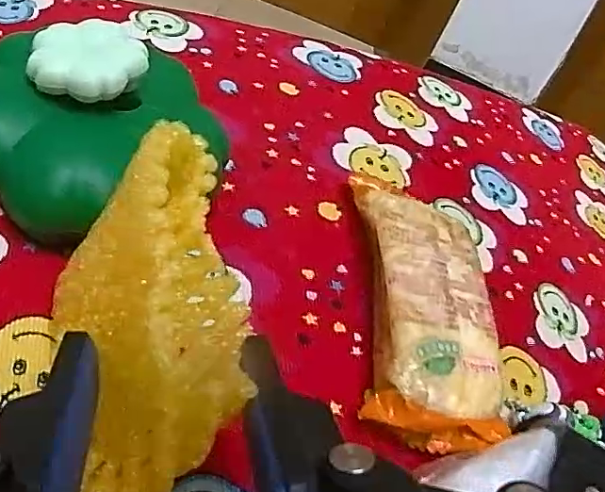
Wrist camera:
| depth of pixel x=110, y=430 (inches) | 4.2 |
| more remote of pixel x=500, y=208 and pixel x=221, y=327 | pixel x=500, y=208 |
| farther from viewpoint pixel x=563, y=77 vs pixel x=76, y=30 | pixel x=563, y=77 |
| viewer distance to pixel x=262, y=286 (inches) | 7.0 |
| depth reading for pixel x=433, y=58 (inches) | 59.6 |
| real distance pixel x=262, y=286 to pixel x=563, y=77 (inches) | 63.7 |
